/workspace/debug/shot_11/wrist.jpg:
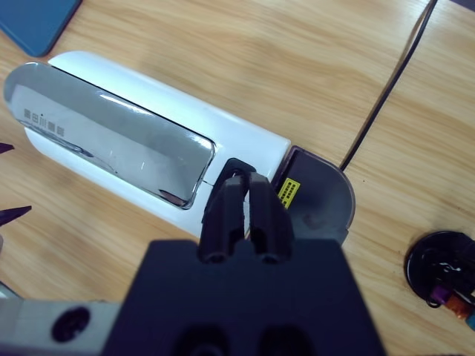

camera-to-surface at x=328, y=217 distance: 18cm
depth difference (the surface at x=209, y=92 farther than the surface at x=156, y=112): 22cm
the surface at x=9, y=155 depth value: 43cm
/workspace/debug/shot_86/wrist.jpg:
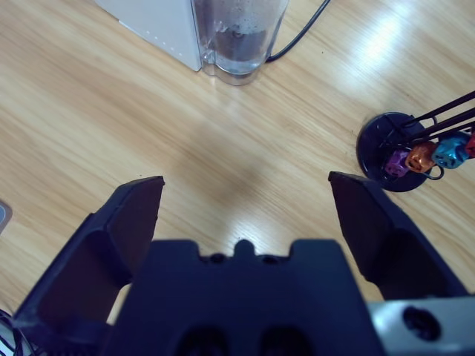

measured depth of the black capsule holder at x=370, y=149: 30cm
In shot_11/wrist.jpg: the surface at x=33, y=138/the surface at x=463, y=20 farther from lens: The surface at x=463, y=20
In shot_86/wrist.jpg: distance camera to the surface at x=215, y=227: 28cm
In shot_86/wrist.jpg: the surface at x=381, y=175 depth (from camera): 29cm
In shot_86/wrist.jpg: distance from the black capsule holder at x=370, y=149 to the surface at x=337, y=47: 15cm
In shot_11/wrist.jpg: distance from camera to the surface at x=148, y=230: 39cm
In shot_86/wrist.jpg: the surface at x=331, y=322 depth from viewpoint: 4cm
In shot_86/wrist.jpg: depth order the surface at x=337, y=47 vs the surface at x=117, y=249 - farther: The surface at x=337, y=47
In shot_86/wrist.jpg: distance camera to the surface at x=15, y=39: 27cm
